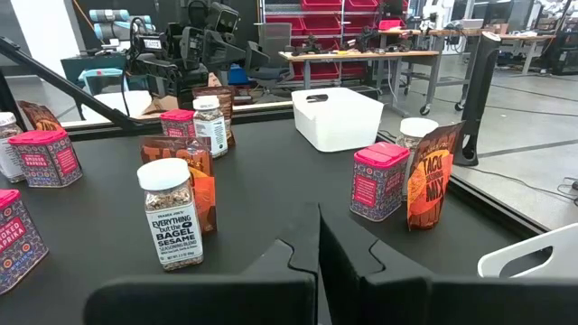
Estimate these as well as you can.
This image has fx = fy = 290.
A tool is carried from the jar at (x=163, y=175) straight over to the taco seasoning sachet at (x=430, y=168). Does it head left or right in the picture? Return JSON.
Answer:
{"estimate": "right"}
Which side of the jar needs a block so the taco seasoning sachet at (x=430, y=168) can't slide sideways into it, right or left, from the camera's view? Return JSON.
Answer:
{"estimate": "right"}
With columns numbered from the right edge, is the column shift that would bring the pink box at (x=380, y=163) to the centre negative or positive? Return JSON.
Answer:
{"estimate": "positive"}
